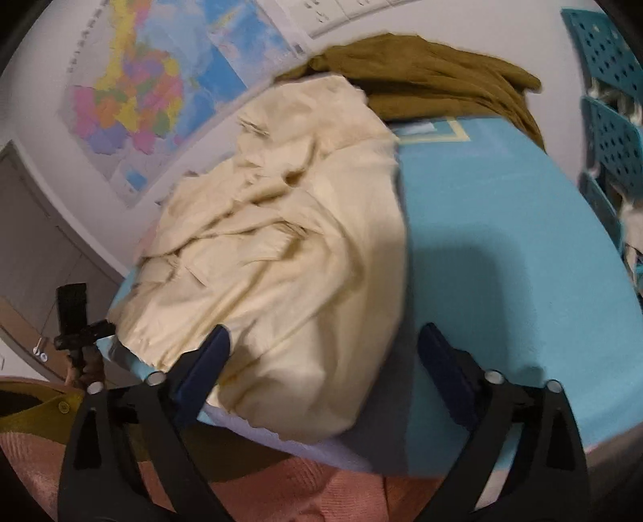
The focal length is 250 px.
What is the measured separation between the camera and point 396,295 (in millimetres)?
134

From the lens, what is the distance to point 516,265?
0.120 m

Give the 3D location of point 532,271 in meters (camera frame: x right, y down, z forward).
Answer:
(0.131, 0.005, 0.112)

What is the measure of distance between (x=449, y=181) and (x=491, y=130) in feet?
0.358

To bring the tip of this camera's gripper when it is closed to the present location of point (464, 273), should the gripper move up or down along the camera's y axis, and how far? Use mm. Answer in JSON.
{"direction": "up", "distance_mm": 30}

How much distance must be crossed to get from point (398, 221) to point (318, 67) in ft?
1.018

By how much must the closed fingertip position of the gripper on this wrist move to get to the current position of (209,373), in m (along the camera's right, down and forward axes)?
(-0.047, 0.009, -0.043)

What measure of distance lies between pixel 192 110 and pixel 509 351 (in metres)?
0.705

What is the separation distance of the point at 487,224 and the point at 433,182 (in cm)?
7.2

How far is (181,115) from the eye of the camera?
47.4cm

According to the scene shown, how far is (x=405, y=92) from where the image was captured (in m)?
0.251

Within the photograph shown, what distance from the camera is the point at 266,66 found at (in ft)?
1.246

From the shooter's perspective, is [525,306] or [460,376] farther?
[525,306]

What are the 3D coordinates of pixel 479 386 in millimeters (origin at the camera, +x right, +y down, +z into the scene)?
(55, 43, 66)

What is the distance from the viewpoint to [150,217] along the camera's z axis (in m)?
0.802

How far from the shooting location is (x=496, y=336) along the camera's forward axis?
10.3 cm

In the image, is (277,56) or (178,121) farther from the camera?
(178,121)

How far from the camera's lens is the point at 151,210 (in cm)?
76.8

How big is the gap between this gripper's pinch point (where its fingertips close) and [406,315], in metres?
0.051

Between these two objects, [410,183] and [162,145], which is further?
[162,145]

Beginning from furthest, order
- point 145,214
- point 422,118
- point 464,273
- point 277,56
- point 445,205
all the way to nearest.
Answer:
point 145,214 → point 277,56 → point 422,118 → point 445,205 → point 464,273

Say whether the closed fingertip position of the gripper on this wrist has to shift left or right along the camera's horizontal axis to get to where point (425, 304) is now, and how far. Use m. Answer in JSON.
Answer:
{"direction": "right", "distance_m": 0.061}

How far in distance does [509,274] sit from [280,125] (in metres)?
0.375

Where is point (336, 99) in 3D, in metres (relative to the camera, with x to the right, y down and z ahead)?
(0.020, -0.218, 0.275)

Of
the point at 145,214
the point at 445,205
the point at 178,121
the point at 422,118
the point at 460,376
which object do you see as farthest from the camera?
the point at 145,214

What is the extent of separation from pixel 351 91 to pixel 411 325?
0.947ft

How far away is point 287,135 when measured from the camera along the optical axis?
1.106 feet
